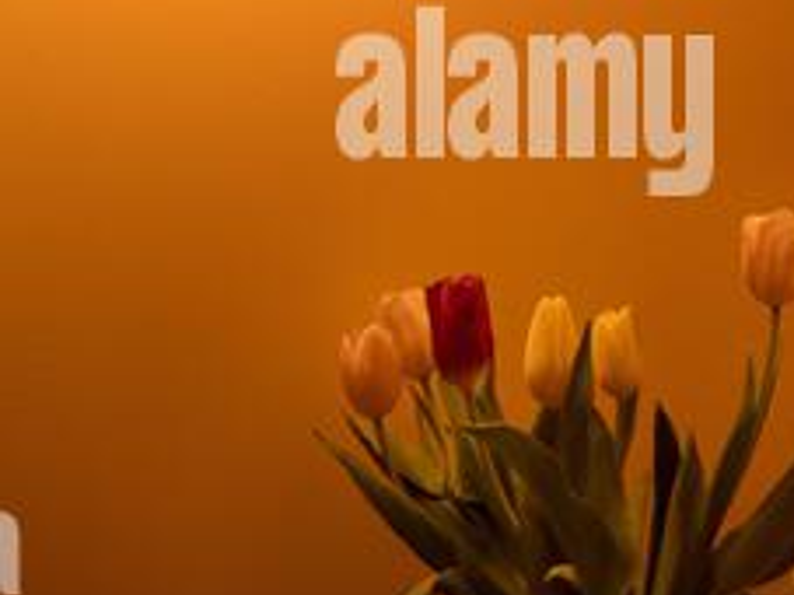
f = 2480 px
Question: Would you mind estimating how wide the tulip flower at 550,351 is in cm? A rough figure will do. Digits only.
Answer: 3

Question: Tell me the distance between the green leaf at 659,512 and the bouquet of tulips at 585,498. (Unit: cm) A rough figure will do. Digits only.
Answer: 5

Question: Need the tulip flower at 550,351's length. (Unit: cm) A rough figure will do. Digits only.
Answer: 6

